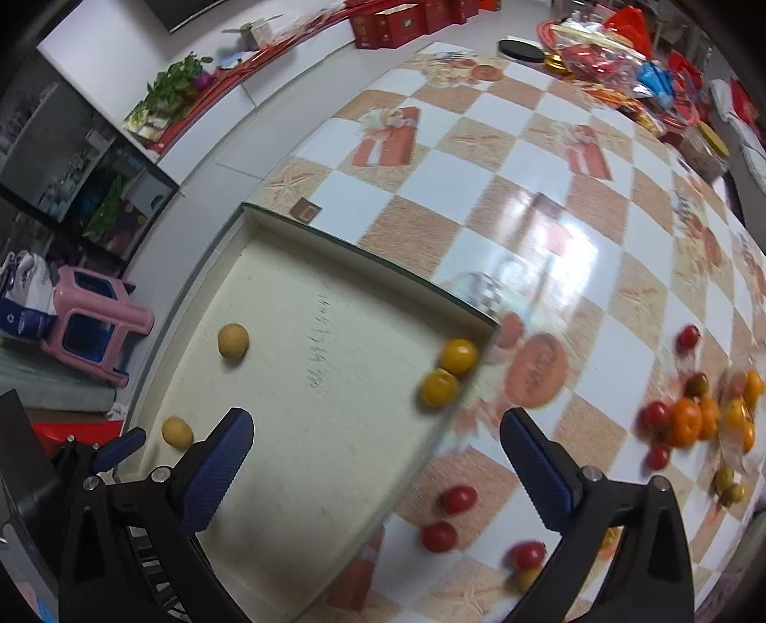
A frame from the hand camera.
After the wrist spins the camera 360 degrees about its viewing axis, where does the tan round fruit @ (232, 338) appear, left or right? left
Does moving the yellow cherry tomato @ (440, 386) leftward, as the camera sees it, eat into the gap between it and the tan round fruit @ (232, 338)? yes
